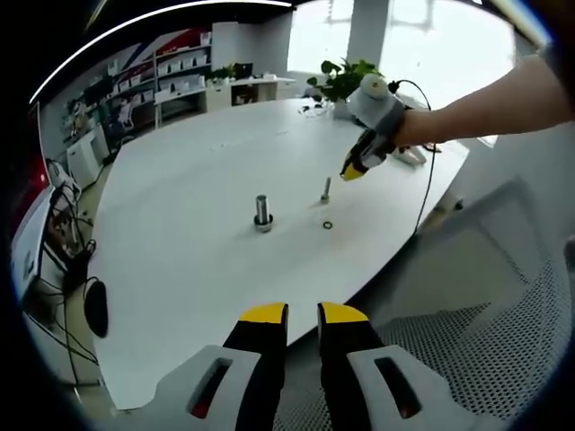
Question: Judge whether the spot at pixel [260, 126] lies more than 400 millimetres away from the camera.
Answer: Yes.

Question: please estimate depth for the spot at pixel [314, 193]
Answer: 431 millimetres.

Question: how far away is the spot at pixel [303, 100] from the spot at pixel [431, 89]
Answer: 2068 millimetres.

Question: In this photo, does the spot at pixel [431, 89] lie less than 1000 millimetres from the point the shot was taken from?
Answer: No.

